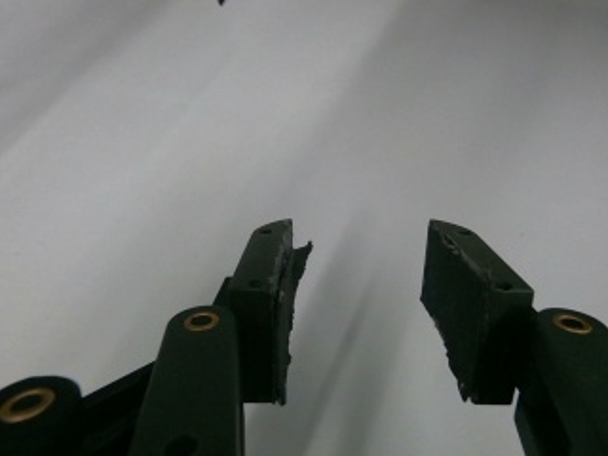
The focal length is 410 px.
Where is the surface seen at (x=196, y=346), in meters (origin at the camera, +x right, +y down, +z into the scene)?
(-0.016, 0.018, 0.063)

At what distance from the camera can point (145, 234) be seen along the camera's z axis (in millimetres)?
168

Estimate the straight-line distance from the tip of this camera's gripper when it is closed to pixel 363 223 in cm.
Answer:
6.3

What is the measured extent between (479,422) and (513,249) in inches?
2.81

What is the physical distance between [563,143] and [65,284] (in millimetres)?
230

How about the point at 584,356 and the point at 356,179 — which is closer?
the point at 584,356

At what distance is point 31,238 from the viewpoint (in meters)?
0.167

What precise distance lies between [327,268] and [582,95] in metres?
0.171

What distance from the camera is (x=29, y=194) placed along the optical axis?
0.176m

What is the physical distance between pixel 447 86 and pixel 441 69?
0.041ft

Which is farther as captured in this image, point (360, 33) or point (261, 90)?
point (360, 33)

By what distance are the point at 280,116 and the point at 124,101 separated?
0.075 meters

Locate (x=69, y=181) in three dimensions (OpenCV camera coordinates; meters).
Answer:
(-0.100, -0.020, 0.179)

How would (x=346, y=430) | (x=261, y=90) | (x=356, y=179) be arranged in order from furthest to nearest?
(x=261, y=90), (x=356, y=179), (x=346, y=430)

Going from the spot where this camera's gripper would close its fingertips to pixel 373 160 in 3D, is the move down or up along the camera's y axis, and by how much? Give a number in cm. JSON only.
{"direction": "up", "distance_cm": 3.7}

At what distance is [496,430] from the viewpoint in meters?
0.137

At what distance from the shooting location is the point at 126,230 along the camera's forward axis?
6.66 inches

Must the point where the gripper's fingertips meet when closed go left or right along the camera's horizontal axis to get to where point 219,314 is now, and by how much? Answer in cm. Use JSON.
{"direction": "left", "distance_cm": 3.0}

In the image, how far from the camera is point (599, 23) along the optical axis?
9.43 inches

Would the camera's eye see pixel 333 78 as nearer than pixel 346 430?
No

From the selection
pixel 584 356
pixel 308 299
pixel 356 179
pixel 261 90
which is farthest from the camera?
pixel 261 90

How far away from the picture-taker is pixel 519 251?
16.8 centimetres

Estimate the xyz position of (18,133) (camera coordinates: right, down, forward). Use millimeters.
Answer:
(-128, -42, 190)

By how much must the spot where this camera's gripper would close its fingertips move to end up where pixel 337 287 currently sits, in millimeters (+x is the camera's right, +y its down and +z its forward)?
(-3, 17, 48)

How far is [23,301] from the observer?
15.5cm

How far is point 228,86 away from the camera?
20.6 cm

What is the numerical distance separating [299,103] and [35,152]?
121 millimetres
